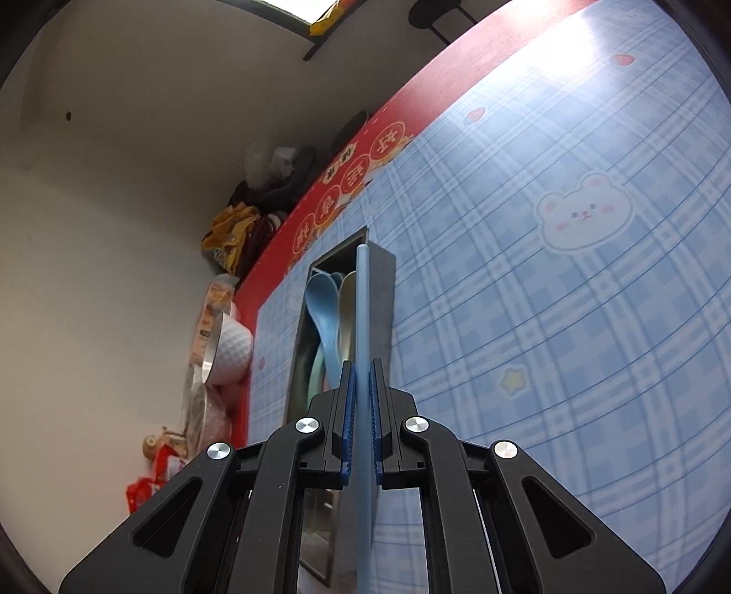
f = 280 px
Roughly how far is the spot at pixel (382, 464) from the spot at pixel (529, 178) in the actual scene (cm)? Round it.
20cm

What's the distance from my viewpoint to the spot at pixel (382, 464) (cm)? Round it.
7cm

What's the camera's distance to the spot at pixel (319, 366) (cm)? Round it.
24cm

From the camera's point of view, how much farther is the spot at pixel (266, 92) than the spot at pixel (529, 178) (cm)? Round it.
72cm

What's the spatial distance between the spot at pixel (232, 215) and the spot at pixel (357, 65) (cm)? Round it.
79cm

camera to the spot at pixel (198, 215) distance pls
(Unit: cm) Round it.
106cm

The spot at pixel (266, 92) from the spot at pixel (198, 215), distance (cm)? Round it.
61cm

Say whether the spot at pixel (357, 65) is located less than 200cm from the camera that shot this. (Y/N)
Y

